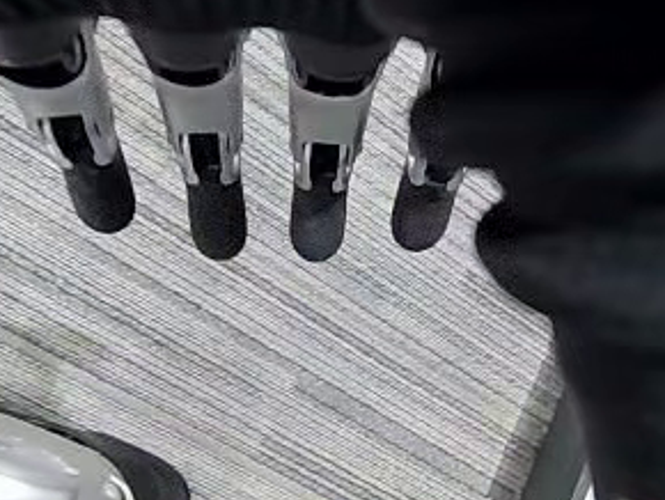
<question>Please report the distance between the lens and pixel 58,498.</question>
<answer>I'd say 23.2 cm.</answer>
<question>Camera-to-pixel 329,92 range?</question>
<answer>About 14.8 cm from the camera.</answer>
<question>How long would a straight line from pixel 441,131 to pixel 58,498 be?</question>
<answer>Somewhere around 21.8 cm.</answer>
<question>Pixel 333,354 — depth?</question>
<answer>The depth is 59.5 cm.</answer>
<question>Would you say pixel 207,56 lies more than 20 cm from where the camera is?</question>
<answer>nope</answer>
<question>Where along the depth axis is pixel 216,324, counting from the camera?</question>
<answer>56.7 cm or so.</answer>
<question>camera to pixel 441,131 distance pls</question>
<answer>Pixel 441,131 sits about 6.4 cm away.</answer>
